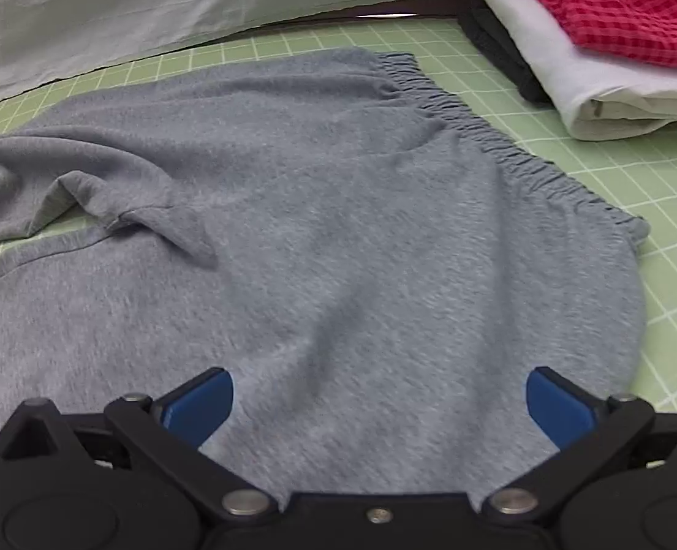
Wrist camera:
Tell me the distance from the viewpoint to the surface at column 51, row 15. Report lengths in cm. 43.2
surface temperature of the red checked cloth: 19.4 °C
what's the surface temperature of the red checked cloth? 19.4 °c
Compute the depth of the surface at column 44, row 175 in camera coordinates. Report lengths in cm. 30.6
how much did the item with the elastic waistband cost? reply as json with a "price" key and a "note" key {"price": null, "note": "can't tell the price from a photo"}
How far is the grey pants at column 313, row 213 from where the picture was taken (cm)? 27.6
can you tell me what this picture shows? a pair of grey pants with an elastic waistband lies on a green grid surface in front of an open black gripper with blue pads, with more folded fabric in the top right corner.
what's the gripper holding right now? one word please nothing
